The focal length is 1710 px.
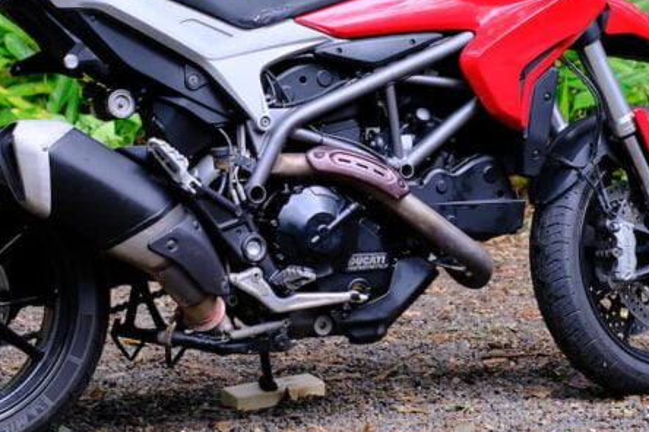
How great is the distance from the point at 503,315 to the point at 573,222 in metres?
1.29

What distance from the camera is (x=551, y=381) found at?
478 cm

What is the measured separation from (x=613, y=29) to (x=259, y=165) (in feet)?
3.70

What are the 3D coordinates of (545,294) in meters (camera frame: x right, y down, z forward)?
(0.57, 0.20, 4.42)

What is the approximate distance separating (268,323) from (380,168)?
47cm

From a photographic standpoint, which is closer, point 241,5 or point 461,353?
point 241,5

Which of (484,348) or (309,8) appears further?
(484,348)

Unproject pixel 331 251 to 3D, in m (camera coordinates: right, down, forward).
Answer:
(0.02, 0.09, 4.17)

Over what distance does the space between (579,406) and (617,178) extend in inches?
26.4

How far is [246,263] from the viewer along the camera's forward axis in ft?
13.4

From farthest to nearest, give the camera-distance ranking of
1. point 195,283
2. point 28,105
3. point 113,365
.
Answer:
point 28,105
point 113,365
point 195,283

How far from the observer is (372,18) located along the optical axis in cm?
417

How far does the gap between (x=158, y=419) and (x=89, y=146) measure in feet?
2.93

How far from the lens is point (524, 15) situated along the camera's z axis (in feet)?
14.3

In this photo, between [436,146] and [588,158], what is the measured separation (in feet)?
1.41

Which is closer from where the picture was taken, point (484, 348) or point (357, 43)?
point (357, 43)

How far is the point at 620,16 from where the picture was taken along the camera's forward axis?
4559 mm

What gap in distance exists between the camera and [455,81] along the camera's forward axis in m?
4.35

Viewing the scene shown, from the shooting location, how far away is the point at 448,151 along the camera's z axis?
4.45m

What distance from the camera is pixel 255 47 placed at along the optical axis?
158 inches

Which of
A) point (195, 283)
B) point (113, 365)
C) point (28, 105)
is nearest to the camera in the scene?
point (195, 283)

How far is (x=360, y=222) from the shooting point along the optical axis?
4.25 m

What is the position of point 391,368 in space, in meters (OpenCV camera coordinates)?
(0.19, 0.44, 4.97)
